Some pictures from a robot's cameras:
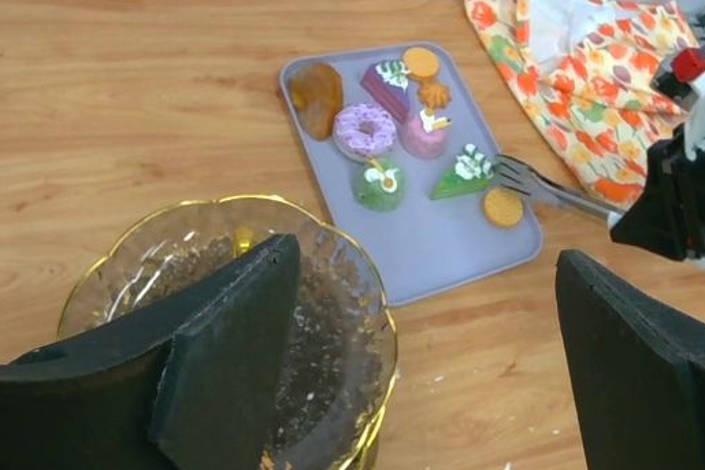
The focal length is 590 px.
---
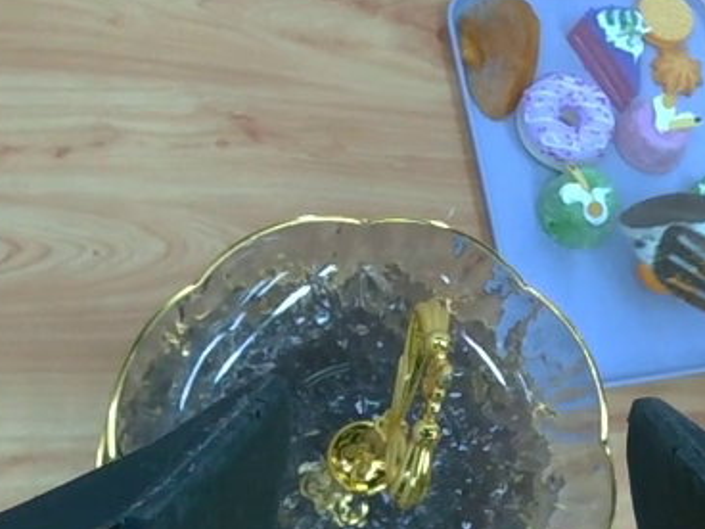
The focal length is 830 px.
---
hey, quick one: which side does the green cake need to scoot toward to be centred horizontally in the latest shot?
left

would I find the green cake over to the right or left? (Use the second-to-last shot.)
right

